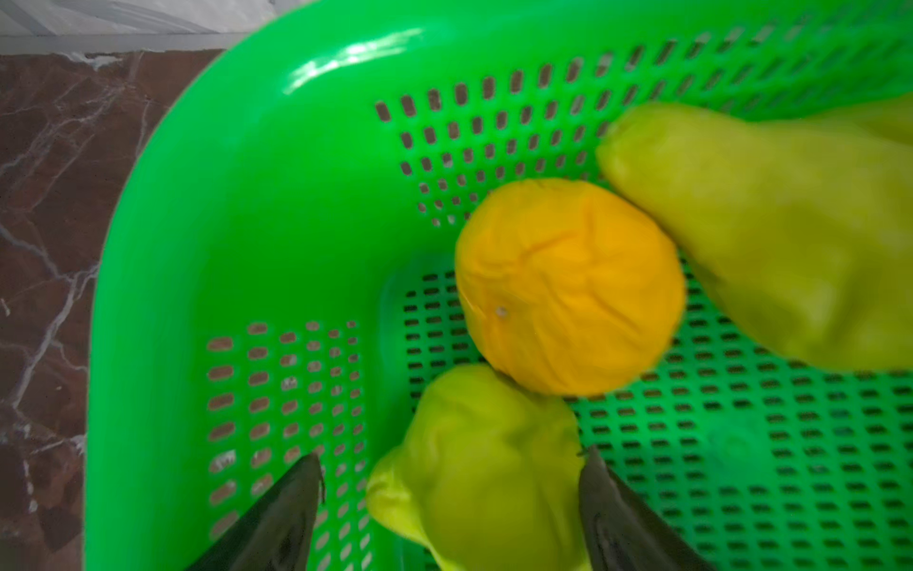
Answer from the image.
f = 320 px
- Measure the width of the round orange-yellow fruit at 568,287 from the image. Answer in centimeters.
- 6.8 cm
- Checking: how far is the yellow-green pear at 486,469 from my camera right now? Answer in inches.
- 3.4 in
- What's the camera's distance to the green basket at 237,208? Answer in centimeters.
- 8.8 cm
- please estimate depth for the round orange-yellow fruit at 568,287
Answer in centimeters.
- 8.7 cm
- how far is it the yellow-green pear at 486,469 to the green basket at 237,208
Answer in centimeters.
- 9.5 cm
